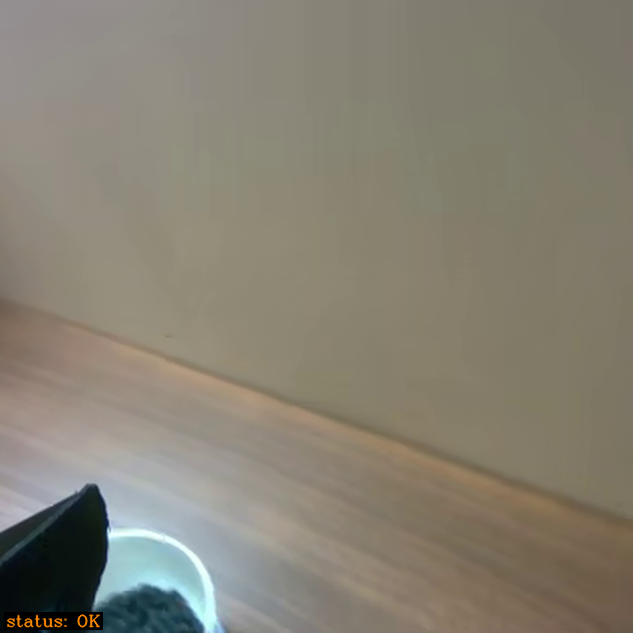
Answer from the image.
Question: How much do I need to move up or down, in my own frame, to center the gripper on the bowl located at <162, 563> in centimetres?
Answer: Down: 30.1 cm

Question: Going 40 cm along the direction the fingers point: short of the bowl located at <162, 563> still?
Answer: No

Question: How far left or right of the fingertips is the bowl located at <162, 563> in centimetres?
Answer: Left: 18.1 cm

